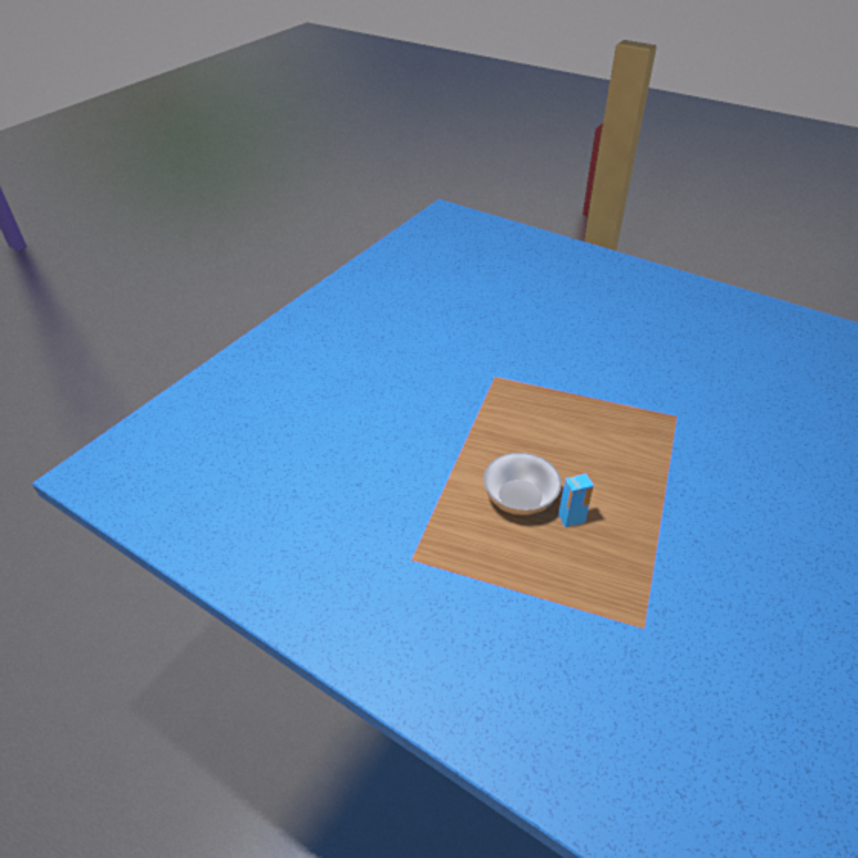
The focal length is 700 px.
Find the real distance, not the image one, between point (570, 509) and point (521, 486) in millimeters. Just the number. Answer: 90
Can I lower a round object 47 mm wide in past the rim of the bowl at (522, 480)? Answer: Yes.
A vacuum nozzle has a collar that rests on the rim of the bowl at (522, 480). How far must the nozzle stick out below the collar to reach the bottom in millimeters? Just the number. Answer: 31
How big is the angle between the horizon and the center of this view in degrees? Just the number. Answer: 44
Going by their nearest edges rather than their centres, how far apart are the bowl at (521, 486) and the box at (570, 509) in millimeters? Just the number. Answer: 6
